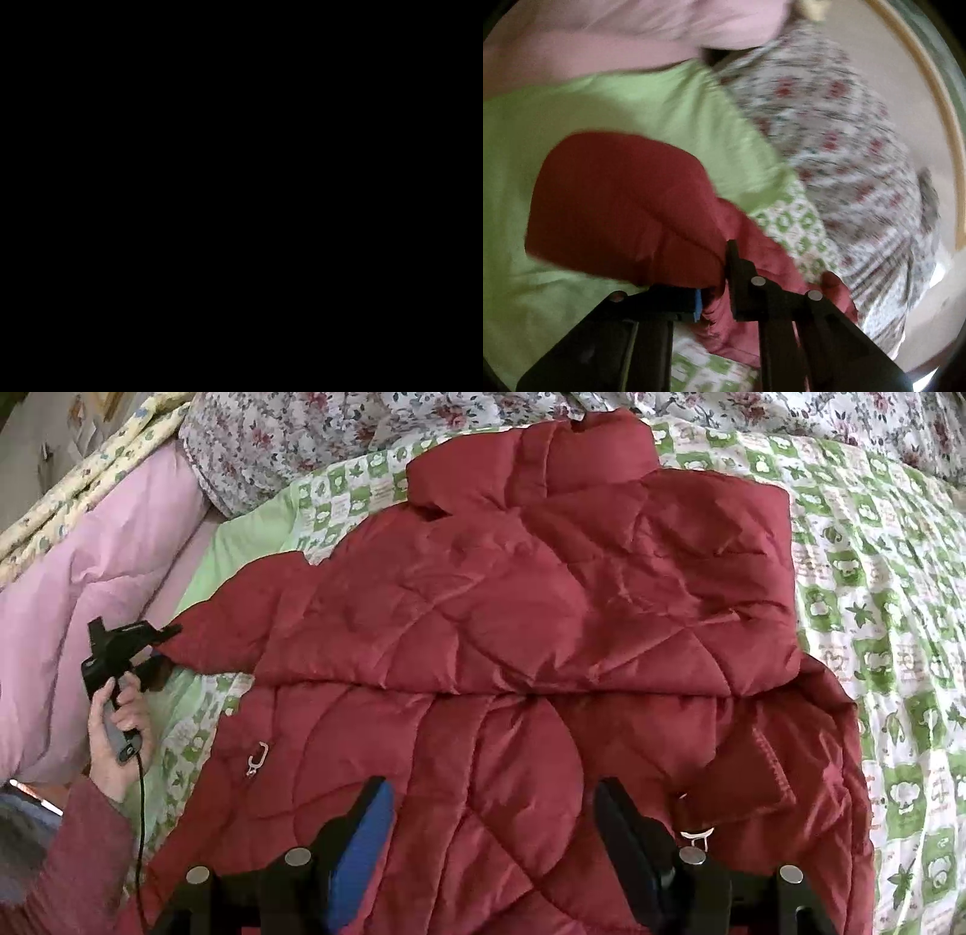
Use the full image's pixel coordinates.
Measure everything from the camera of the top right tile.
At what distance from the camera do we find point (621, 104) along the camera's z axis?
0.545 ft

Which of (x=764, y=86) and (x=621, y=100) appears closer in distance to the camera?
(x=621, y=100)

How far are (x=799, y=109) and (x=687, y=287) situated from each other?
1.237 feet

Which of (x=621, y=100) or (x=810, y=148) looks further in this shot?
(x=810, y=148)

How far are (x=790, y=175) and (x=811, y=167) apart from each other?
0.226 ft

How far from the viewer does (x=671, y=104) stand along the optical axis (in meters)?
0.236

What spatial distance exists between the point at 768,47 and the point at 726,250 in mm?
398

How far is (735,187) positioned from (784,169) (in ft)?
0.466

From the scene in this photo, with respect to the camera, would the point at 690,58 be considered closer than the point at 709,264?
No

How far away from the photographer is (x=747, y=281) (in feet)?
0.265

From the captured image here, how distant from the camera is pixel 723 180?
250 millimetres

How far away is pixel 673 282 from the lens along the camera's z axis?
7.5 cm

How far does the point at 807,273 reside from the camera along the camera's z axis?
0.323 meters

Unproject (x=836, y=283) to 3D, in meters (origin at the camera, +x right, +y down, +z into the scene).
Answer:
(0.279, 0.197, 0.328)

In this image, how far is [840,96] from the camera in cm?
27.1

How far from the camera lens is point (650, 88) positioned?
0.708ft

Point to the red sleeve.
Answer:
(619, 205)

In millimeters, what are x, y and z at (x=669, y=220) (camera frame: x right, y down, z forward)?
(-23, 11, 89)
